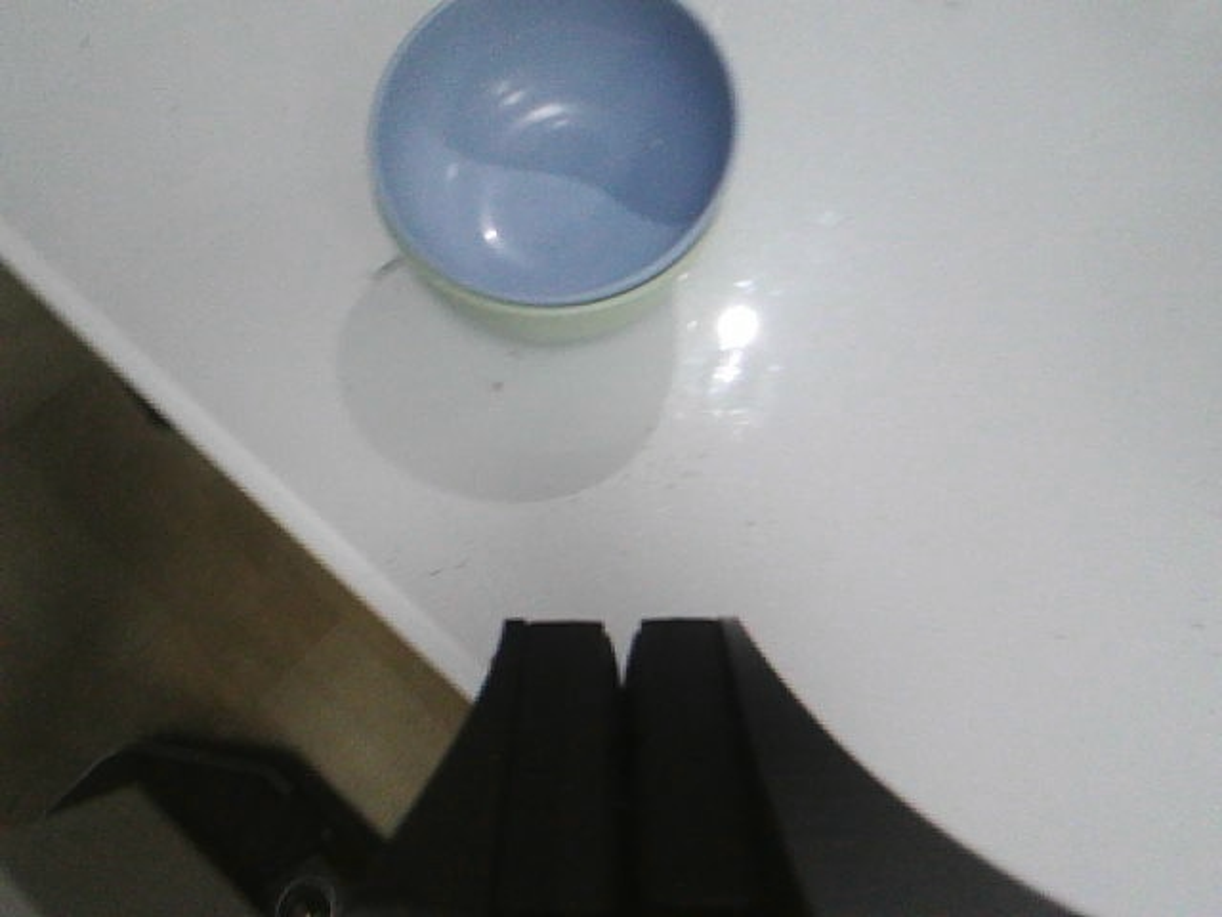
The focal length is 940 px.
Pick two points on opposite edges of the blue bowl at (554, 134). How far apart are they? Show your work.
Physical size ≈ 13.1 cm
Edges: (371, 152), (730, 152)
Size in pixels = 730 − 371 = 359 px
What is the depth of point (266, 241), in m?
0.408
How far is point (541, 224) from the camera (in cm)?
39.4
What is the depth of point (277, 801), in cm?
94.9
